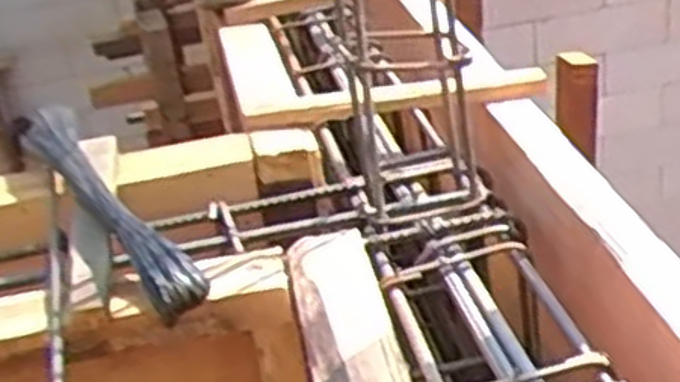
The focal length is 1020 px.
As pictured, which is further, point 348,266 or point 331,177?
point 331,177

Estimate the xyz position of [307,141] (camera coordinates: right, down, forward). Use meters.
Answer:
(-0.033, -0.051, 1.052)

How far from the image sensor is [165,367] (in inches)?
34.78

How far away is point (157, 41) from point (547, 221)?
0.65m

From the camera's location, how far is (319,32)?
4.753 feet

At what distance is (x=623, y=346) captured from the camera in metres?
0.79

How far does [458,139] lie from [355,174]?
0.372 feet

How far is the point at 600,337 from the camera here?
0.82m

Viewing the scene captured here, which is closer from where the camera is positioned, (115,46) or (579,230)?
(579,230)

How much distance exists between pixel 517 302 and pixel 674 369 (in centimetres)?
25.4

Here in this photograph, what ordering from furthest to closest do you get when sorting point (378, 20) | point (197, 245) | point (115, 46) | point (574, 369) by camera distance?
point (115, 46) → point (378, 20) → point (197, 245) → point (574, 369)

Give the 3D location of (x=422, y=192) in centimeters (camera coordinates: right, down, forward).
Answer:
(8.1, 0.1, 99.9)

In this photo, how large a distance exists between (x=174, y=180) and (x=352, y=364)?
14.41 inches

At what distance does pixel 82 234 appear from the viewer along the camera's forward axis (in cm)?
86.2

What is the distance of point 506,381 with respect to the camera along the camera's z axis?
74.3 cm

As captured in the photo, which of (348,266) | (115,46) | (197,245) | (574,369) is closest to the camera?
(574,369)

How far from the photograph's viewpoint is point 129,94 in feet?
8.04

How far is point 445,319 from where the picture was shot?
1361mm

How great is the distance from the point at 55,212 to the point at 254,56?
426 millimetres

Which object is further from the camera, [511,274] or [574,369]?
[511,274]

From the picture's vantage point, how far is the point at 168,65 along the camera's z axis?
4.602ft

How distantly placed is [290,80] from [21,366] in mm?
621

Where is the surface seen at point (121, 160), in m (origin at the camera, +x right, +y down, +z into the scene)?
(-0.214, -0.030, 1.005)
